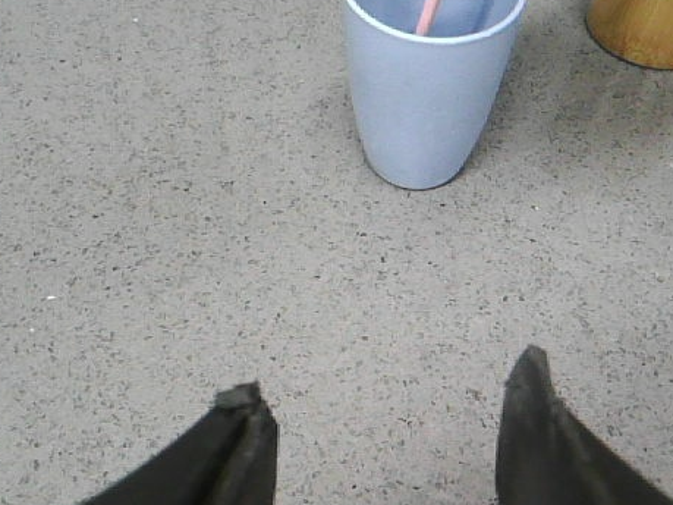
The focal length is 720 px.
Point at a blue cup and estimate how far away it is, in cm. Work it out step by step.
Location: (424, 93)
Edge pixels: (349, 71), (503, 71)
Span in pixels = 503 - 349 = 154 px
Actual span ≈ 6.8 cm
Distance from the camera = focal length · actual span / span in pixels = 720 · 6.8 / 154 = 31.8 cm
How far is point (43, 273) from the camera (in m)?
0.337
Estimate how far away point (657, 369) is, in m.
0.326
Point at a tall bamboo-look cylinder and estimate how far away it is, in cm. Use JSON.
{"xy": [662, 6], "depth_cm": 40.1}
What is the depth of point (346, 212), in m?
0.367
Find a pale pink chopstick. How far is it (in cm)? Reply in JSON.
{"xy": [431, 12], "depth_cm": 32.9}
